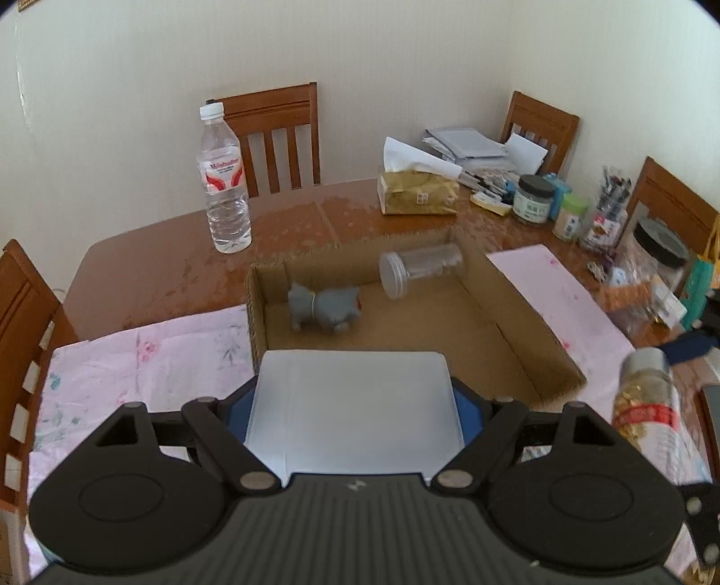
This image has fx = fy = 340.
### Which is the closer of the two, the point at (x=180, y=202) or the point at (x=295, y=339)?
The point at (x=295, y=339)

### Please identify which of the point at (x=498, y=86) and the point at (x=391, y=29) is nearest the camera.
The point at (x=391, y=29)

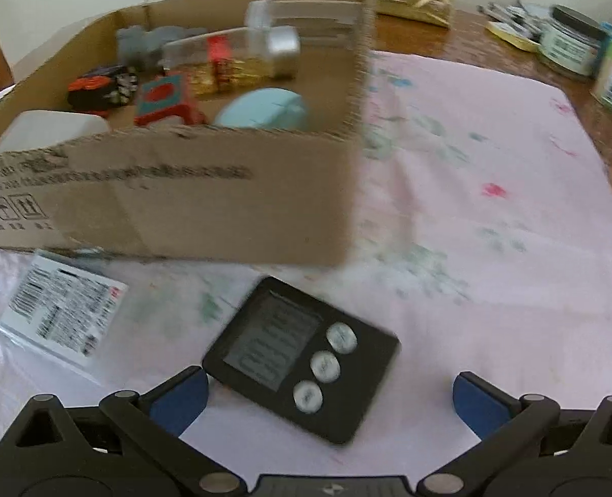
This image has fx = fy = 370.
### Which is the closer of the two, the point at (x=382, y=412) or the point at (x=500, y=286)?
The point at (x=382, y=412)

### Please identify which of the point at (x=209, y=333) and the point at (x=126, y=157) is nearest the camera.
The point at (x=126, y=157)

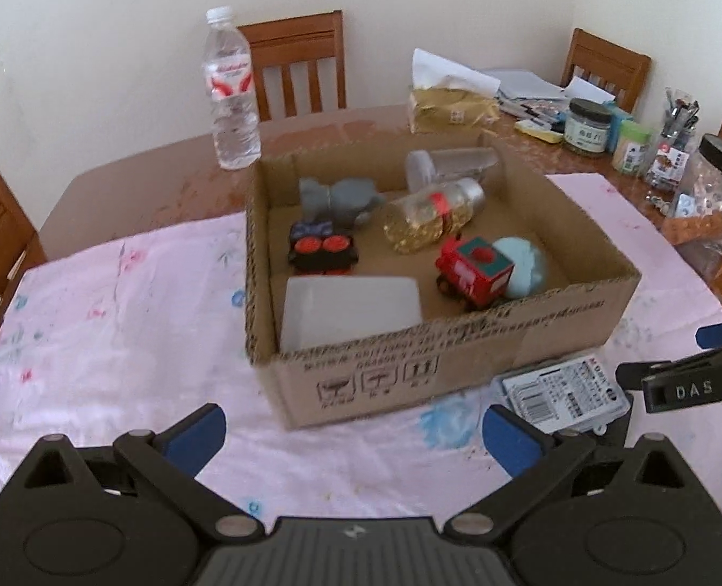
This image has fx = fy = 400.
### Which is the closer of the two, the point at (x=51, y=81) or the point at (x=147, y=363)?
The point at (x=147, y=363)

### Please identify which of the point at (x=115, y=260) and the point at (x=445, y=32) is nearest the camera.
The point at (x=115, y=260)

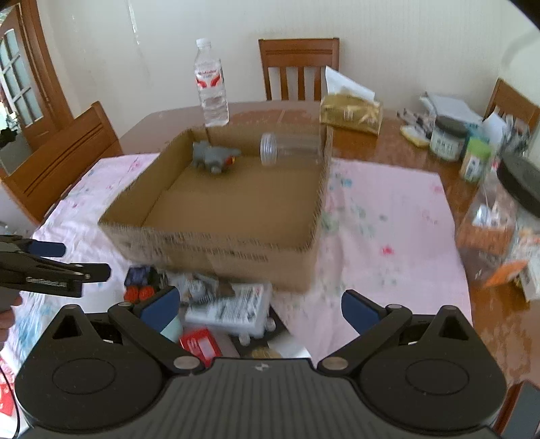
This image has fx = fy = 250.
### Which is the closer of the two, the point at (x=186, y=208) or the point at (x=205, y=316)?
The point at (x=205, y=316)

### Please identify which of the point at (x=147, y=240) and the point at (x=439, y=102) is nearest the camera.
The point at (x=147, y=240)

